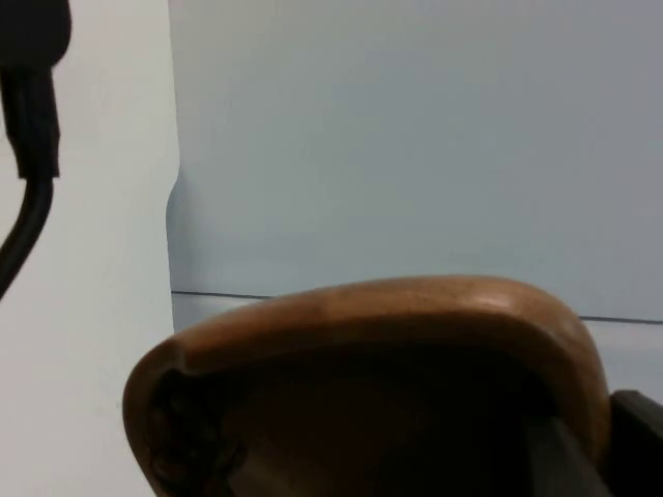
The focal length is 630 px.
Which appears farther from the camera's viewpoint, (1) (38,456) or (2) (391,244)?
(2) (391,244)

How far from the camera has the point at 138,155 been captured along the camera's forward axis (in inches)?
22.96

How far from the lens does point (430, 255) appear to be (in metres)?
0.57

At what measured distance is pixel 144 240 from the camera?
1.949 feet

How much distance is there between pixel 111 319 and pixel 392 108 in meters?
0.31

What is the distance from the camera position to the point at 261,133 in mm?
602

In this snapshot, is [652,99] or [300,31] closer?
[652,99]

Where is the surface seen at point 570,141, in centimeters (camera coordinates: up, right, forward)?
(10.3, 19.7, 52.3)

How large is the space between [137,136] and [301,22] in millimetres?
182

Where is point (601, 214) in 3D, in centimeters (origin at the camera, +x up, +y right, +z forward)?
(4.3, 22.3, 52.5)

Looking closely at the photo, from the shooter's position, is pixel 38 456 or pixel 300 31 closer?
pixel 38 456

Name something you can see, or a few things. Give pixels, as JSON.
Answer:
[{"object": "brown wooden cup", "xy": [373, 343]}]

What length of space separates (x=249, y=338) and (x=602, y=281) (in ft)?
1.60

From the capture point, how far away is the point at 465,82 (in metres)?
0.54

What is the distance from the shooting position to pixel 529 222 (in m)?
0.54

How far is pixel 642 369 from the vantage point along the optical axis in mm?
549

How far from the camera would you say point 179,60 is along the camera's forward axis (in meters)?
0.62

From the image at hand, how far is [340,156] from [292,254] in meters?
0.10
